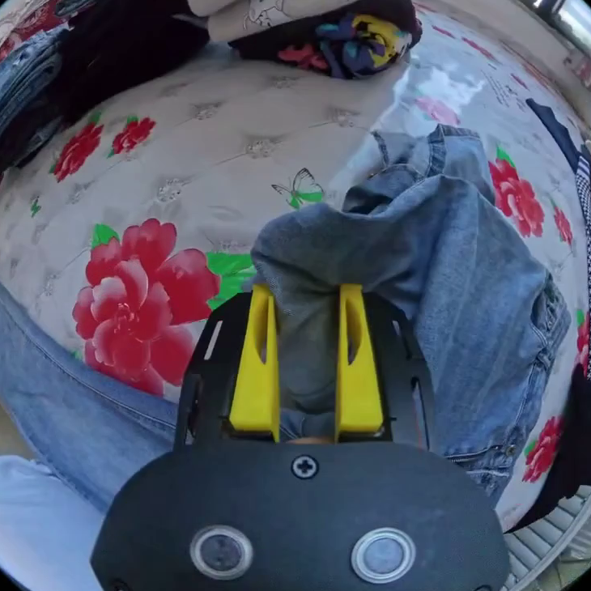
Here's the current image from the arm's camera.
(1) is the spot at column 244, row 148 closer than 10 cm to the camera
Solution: No.
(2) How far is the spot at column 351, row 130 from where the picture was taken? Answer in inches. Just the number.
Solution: 9.2
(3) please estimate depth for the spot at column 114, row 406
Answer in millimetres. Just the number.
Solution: 180
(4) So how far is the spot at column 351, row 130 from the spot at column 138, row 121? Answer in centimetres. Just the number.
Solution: 33.4
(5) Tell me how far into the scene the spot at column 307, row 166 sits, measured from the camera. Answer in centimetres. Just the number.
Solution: 22.5
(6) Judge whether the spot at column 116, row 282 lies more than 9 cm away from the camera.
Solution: Yes.
